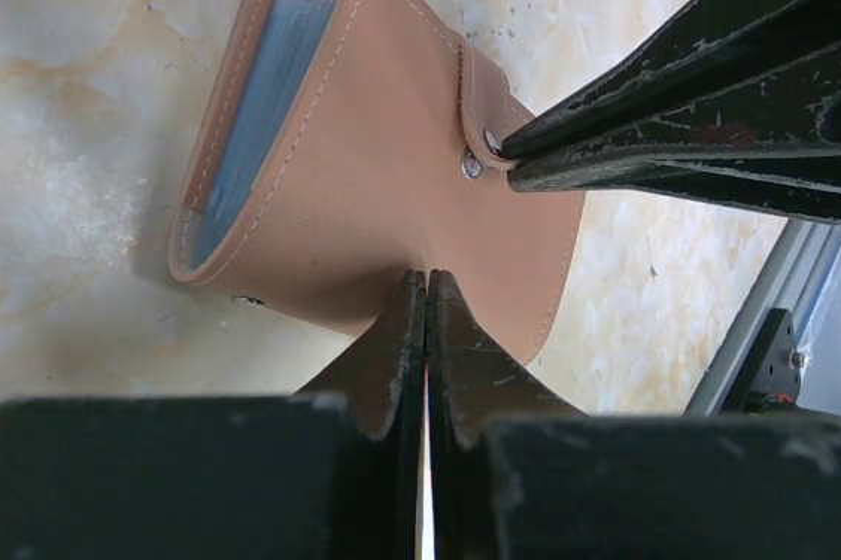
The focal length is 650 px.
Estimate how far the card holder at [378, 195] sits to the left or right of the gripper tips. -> Left: 0.4 in
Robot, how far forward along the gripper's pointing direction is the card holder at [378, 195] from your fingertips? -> About 0.3 in
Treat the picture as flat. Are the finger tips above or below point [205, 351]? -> Above
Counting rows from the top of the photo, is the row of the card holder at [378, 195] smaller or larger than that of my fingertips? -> Smaller
